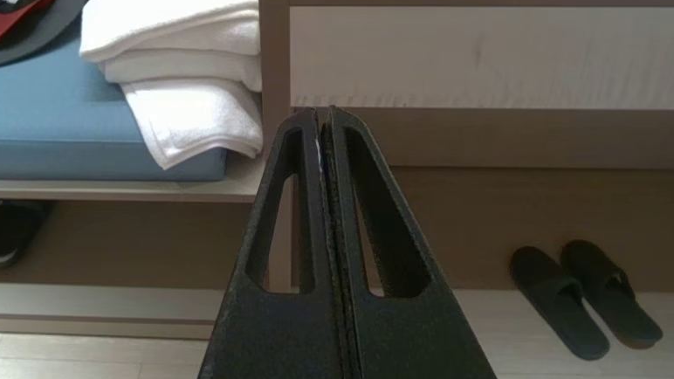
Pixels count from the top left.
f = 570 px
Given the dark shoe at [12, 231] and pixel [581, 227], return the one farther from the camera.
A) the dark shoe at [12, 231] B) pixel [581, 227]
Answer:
B)
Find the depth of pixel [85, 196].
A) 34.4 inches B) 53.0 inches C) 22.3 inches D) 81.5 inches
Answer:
A)
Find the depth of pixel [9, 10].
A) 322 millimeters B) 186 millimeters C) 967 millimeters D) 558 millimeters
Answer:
C)
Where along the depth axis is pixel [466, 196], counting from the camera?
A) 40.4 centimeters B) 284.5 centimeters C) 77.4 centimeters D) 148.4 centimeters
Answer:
D)
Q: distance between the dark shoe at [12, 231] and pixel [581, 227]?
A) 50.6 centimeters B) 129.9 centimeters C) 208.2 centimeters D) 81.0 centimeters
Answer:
B)
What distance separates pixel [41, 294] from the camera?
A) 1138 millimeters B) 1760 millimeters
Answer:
A)
